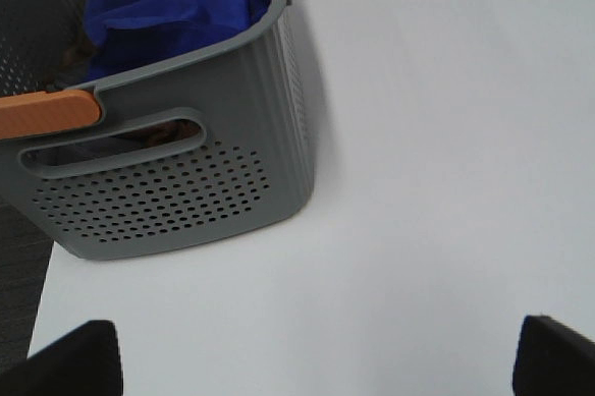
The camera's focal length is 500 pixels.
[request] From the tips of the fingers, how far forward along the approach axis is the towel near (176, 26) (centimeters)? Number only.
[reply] 41.8
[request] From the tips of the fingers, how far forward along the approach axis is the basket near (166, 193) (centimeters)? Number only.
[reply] 25.7
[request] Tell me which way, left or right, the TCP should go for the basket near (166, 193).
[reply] left
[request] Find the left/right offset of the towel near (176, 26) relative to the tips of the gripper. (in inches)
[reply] 5.1 to the left
